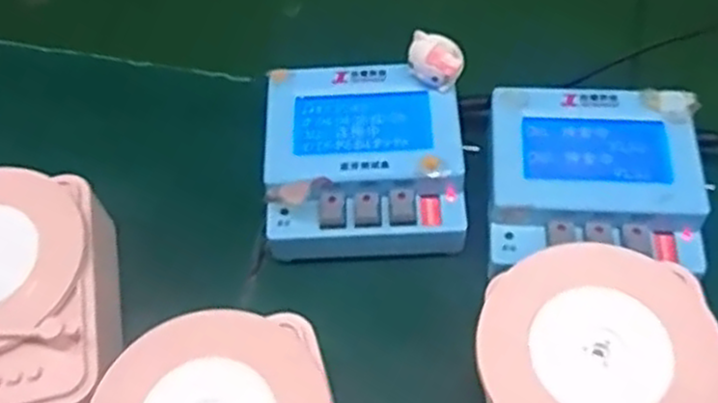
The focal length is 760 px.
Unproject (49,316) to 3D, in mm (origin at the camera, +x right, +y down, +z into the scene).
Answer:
(-139, 52, 343)

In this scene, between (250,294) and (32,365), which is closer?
(32,365)

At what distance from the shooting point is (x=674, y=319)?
331mm

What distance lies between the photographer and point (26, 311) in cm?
34.6

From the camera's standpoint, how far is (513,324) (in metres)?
0.33

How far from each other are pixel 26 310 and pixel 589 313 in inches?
9.89

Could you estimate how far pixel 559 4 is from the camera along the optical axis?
627 mm

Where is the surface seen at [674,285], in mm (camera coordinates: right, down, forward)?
(141, 38, 342)

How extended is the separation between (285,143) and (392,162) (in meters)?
0.06

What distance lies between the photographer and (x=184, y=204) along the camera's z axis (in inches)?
22.13

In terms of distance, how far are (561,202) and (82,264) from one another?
0.754 ft

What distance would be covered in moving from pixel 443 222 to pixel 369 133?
60 millimetres

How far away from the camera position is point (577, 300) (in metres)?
0.33

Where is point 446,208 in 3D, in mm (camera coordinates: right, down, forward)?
(44, 4, 387)

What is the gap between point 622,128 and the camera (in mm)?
391

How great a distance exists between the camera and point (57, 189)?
0.39m

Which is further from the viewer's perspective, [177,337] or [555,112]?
[555,112]

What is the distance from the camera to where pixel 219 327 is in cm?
33.8

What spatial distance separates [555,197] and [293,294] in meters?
0.14

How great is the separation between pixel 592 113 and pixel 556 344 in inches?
5.23

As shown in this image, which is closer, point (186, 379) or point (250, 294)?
point (186, 379)
